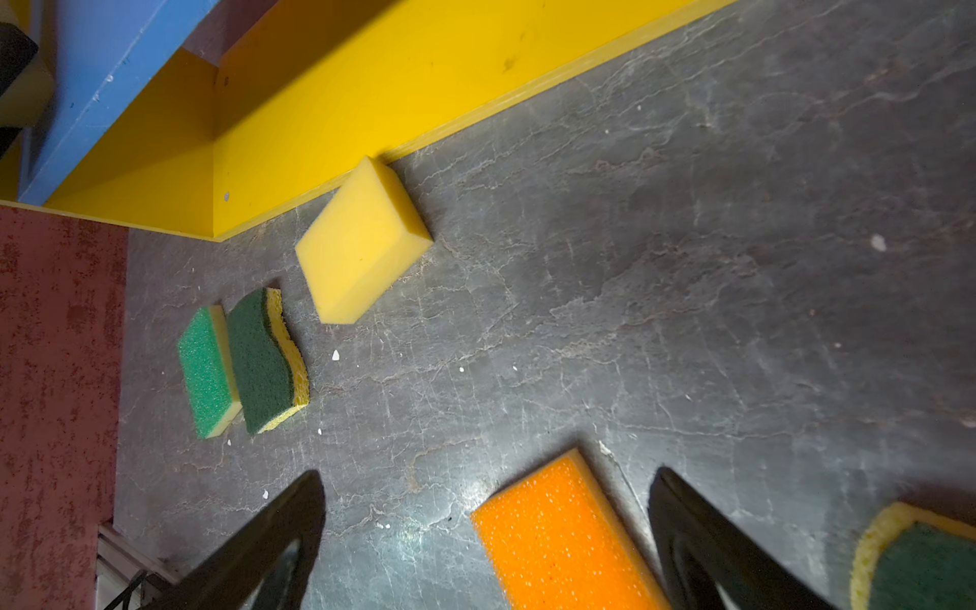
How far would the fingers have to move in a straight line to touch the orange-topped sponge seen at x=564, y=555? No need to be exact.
4 inches

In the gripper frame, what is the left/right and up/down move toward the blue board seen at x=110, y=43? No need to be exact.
left 7 inches / up 5 inches

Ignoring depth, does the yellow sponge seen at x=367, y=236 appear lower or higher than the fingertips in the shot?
higher

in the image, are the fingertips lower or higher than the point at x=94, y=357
lower

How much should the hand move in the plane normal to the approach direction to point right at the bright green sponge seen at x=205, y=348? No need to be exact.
left 12 inches / down 5 inches

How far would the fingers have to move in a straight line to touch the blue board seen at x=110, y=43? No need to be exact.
10 inches

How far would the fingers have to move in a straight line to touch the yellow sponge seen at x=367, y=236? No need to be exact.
7 inches

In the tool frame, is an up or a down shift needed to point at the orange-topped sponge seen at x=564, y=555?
down

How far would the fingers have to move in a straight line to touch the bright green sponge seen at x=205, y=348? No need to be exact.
16 inches

